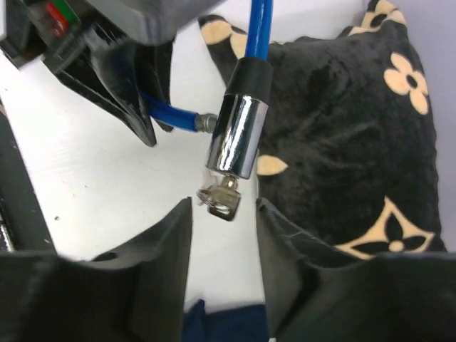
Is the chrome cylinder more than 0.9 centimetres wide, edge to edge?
yes

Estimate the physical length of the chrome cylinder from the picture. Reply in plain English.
Around 4.0 centimetres, longest side.

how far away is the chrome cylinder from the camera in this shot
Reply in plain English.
Roughly 13.4 centimetres from the viewpoint.

